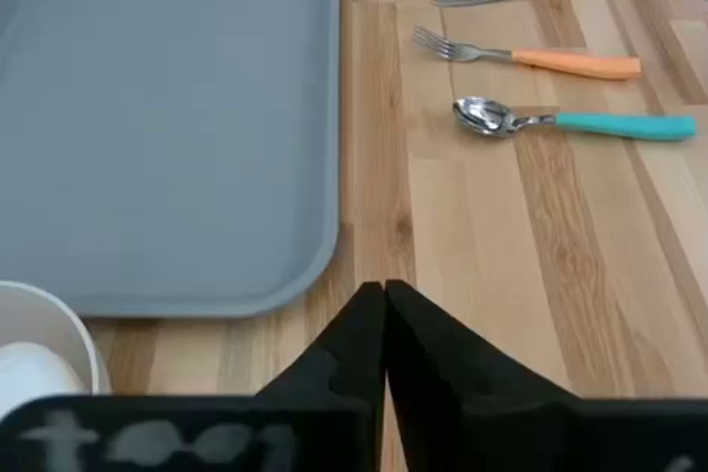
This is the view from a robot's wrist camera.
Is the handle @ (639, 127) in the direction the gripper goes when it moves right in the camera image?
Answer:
yes
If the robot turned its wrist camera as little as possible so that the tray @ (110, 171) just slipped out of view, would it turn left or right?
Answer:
right
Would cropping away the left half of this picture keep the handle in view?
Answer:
yes
